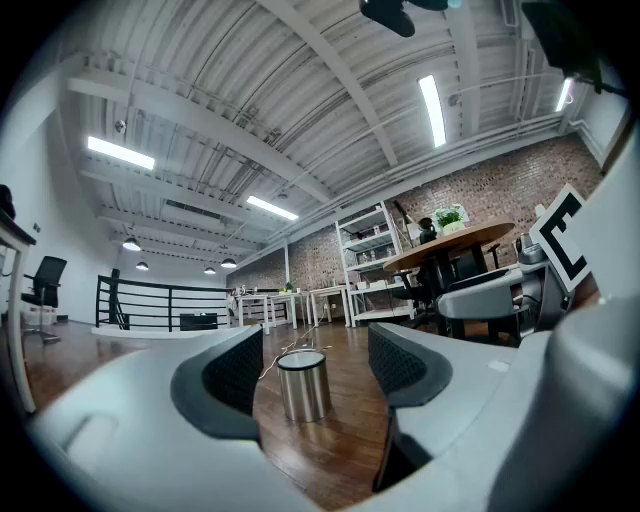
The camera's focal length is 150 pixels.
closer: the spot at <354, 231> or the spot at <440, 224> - the spot at <440, 224>
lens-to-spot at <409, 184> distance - 2.72 m
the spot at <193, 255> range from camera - 5.13 m
